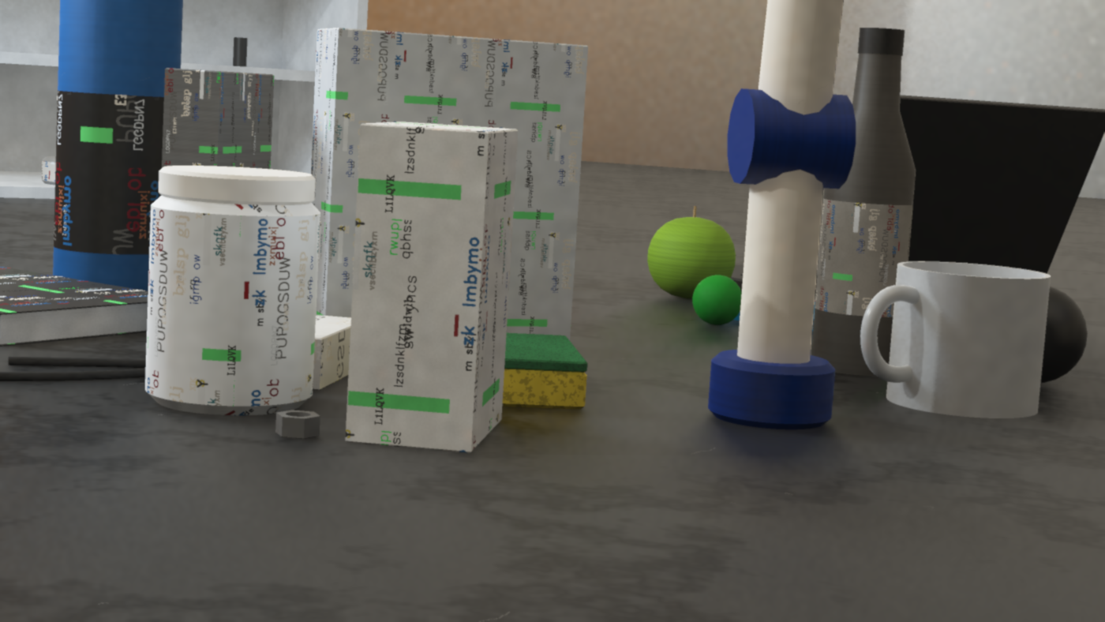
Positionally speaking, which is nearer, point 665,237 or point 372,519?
point 372,519

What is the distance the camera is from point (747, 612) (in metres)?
0.619

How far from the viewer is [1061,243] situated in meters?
2.609

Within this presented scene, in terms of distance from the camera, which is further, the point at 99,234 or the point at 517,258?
the point at 99,234

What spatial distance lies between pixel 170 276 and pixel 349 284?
0.227 meters

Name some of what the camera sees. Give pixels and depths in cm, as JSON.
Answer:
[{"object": "mug", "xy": [961, 339], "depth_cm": 104.5}, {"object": "box", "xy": [430, 284], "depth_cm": 85.1}]

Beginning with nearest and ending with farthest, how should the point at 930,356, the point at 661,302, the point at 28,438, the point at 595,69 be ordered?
the point at 28,438 → the point at 930,356 → the point at 661,302 → the point at 595,69

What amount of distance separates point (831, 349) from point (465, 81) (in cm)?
30.5

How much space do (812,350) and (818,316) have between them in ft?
0.084

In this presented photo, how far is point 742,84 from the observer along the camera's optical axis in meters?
4.532

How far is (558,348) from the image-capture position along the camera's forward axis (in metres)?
1.037

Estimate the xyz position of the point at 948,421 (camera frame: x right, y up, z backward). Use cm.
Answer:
(23.0, -6.4, -102.8)

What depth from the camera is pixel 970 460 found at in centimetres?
91.7

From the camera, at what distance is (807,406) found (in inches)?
38.20

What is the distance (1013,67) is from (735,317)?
3.142 meters

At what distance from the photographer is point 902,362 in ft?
3.522

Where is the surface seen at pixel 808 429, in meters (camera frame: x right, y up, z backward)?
(0.141, -0.065, -0.978)

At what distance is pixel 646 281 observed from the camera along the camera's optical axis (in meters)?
1.711
